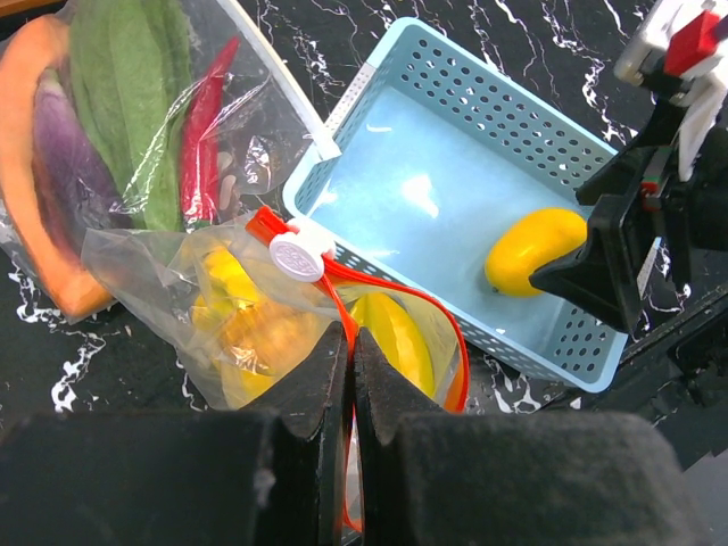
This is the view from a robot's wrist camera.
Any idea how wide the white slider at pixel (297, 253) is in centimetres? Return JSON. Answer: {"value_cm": 1.3}
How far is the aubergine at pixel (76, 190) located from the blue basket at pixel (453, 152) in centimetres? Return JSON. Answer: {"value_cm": 33.4}
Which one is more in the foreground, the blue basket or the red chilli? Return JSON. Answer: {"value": "red chilli"}
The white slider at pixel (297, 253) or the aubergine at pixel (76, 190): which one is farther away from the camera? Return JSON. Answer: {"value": "aubergine"}
